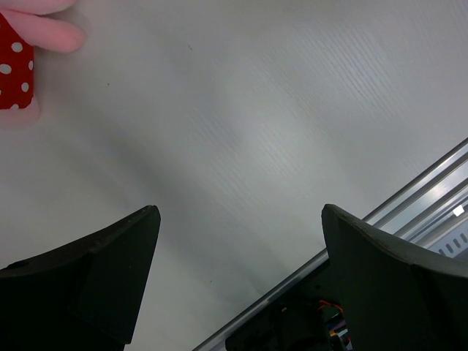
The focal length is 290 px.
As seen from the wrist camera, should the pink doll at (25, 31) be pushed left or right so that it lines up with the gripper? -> right
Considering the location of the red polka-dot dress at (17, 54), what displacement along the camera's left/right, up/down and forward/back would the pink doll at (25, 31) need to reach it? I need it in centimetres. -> left 0.8 centimetres, then down 1.7 centimetres, then forward 0.3 centimetres
